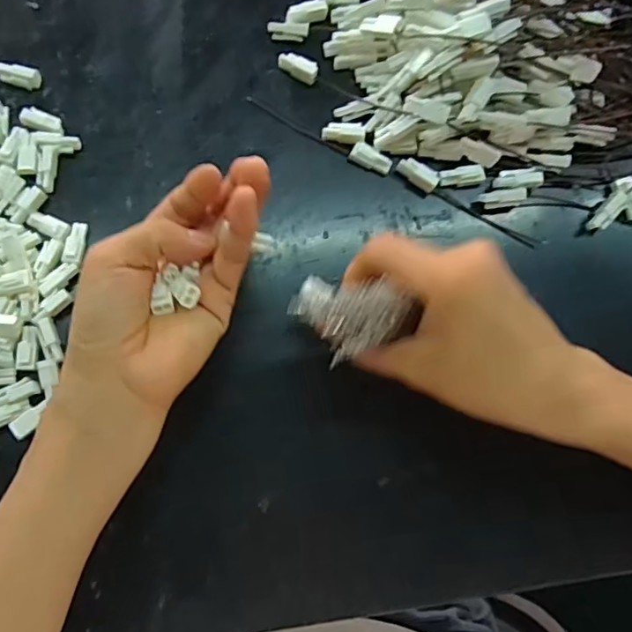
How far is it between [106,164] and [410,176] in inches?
7.23

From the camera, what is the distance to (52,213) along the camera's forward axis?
311 mm

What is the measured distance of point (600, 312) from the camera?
14.24 inches

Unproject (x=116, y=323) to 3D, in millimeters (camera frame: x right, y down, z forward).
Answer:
(-90, 4, 238)

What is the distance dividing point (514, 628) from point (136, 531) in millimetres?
433

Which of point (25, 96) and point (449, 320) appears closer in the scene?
point (449, 320)

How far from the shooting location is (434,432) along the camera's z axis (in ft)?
1.02

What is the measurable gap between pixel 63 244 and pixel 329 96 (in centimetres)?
18.5

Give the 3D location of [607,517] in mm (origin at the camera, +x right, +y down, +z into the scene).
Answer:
(157, 112, 330)

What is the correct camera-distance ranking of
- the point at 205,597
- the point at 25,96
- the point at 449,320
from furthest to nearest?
1. the point at 25,96
2. the point at 205,597
3. the point at 449,320

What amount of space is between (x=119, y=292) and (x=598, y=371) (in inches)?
8.58

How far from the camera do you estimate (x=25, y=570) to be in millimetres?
235

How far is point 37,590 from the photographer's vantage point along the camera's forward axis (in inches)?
9.39

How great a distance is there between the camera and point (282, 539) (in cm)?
29.2

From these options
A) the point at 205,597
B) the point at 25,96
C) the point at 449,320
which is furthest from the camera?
the point at 25,96

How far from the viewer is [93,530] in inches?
9.90

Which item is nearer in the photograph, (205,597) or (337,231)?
(205,597)

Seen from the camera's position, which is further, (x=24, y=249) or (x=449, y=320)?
(x=24, y=249)

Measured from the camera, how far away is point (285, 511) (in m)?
0.29

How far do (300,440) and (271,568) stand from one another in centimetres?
6.8

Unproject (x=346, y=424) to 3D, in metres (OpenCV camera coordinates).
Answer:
(0.015, 0.061, 0.312)

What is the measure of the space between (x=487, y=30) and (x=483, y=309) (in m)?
0.17

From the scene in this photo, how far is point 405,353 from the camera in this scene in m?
0.26
